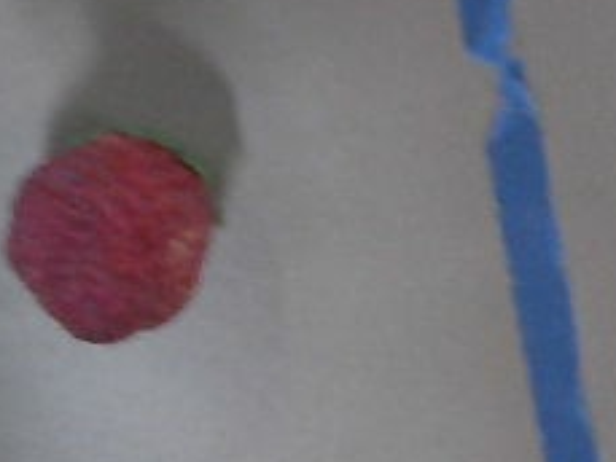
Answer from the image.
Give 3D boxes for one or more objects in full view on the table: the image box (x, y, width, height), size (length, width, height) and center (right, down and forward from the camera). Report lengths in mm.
- red strawberry: [5, 134, 210, 210], [28, 27, 34], [-29, -3, 190] mm

